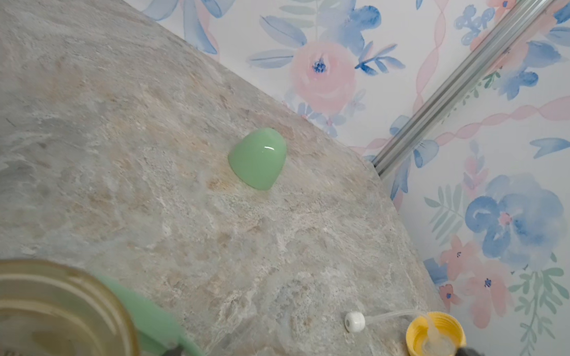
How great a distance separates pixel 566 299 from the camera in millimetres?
425

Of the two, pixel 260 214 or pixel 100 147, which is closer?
pixel 100 147

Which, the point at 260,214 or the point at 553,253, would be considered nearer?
the point at 260,214

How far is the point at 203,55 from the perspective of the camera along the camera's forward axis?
0.555 metres

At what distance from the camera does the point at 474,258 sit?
55.0cm

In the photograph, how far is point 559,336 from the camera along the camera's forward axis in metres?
0.418

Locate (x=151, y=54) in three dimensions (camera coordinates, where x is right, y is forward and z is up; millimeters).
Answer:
(-163, 458, 144)

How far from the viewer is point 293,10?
1.921 feet

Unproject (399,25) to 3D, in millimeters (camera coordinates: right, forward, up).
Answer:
(213, 620, 265)

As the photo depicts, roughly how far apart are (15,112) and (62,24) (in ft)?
0.503

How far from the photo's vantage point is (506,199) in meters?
0.539

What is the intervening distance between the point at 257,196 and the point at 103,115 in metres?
0.160

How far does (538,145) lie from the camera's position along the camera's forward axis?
1.721 feet

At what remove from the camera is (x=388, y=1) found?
0.593 metres

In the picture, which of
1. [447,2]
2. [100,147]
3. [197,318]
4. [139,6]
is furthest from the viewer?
[447,2]

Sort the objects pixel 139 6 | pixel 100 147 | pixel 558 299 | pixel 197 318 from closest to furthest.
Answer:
1. pixel 197 318
2. pixel 100 147
3. pixel 558 299
4. pixel 139 6

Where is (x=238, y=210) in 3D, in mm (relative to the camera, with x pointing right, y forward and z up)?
(-44, 357, -30)

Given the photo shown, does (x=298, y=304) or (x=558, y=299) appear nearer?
(x=298, y=304)

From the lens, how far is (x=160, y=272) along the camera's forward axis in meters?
0.259

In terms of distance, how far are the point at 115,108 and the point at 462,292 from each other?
0.547m

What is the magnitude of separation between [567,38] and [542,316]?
17.52 inches

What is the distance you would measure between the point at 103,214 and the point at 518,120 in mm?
632

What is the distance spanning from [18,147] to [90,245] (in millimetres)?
83
